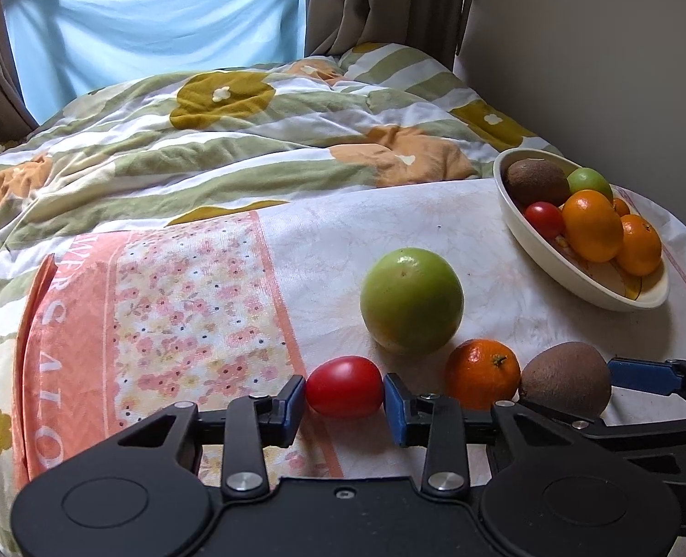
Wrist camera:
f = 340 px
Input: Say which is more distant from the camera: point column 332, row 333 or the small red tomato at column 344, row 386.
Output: point column 332, row 333
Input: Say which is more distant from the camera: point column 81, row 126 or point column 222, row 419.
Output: point column 81, row 126
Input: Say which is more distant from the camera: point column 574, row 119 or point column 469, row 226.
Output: point column 574, row 119
